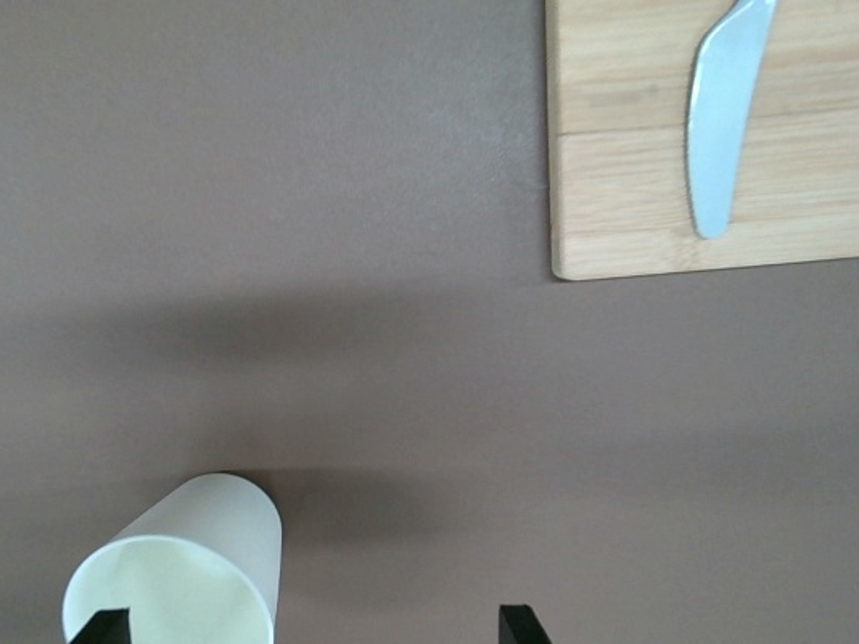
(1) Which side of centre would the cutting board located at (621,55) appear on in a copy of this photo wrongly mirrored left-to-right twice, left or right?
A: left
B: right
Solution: B
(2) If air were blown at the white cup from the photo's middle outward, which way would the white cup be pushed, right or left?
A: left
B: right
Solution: A
